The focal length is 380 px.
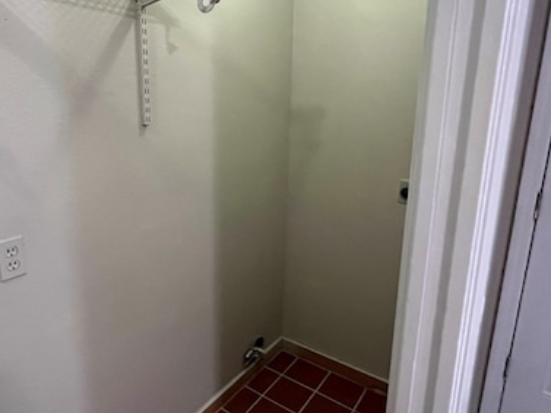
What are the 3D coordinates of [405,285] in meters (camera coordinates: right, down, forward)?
(0.22, 0.14, 0.73)

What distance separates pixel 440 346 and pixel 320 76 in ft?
4.76

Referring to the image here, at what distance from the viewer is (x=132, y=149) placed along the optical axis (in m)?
1.16

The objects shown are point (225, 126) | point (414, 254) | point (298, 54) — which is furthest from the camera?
point (298, 54)

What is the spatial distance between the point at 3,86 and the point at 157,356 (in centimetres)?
109

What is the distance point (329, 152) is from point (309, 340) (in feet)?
3.58

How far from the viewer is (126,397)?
133 cm

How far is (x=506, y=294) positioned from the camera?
1688 millimetres

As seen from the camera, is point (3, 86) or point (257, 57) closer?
point (3, 86)

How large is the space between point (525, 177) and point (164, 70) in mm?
1384

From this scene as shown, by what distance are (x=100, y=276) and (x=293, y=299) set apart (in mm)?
1326

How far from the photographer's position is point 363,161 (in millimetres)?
1865

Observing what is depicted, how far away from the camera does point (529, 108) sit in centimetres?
153

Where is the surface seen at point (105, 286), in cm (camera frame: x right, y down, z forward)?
(-56, 26, 117)

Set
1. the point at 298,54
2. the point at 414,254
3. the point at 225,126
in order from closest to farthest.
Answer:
the point at 414,254 → the point at 225,126 → the point at 298,54

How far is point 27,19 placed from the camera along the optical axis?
83cm

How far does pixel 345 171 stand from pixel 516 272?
0.77 meters

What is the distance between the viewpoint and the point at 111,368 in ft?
4.09

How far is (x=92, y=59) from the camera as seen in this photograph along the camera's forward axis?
99 centimetres

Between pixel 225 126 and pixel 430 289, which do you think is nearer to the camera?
pixel 430 289

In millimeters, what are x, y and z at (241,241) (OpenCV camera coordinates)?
(-177, 163, 1819)

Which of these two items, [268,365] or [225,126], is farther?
[268,365]

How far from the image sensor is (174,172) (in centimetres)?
135
